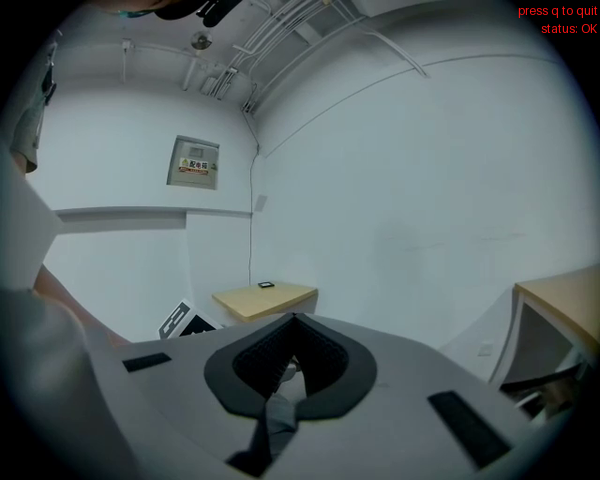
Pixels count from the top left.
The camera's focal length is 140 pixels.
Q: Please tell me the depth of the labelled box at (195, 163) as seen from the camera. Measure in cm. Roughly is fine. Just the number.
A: 102
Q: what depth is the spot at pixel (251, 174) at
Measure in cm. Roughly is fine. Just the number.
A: 139
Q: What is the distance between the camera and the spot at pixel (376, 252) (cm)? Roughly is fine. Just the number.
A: 72
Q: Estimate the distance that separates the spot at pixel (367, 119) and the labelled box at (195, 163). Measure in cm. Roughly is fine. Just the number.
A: 141
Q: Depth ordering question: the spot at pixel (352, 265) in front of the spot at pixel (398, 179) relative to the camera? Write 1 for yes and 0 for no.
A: 0
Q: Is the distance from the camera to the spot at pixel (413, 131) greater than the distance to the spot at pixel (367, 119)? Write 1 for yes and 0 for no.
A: 0
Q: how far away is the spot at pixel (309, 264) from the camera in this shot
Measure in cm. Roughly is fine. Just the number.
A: 105
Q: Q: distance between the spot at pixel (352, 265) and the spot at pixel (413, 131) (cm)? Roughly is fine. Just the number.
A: 85
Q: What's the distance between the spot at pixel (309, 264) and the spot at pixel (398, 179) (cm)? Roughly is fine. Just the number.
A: 79
